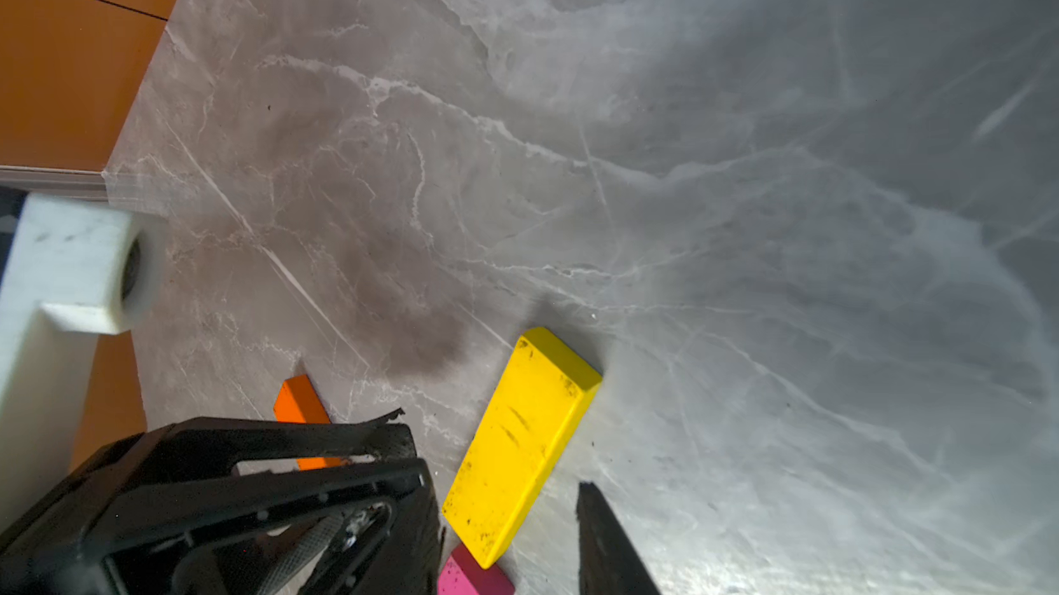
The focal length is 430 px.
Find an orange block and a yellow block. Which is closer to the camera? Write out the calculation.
Orange block: pixel (299, 407), depth ≈ 25.8 cm
Yellow block: pixel (549, 382), depth ≈ 14.4 cm
Depths: 14.4 < 25.8
Closer: yellow block
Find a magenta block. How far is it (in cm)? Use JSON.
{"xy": [473, 592], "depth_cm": 17.6}
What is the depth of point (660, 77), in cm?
13.0
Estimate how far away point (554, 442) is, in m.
0.146
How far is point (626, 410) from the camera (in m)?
0.145
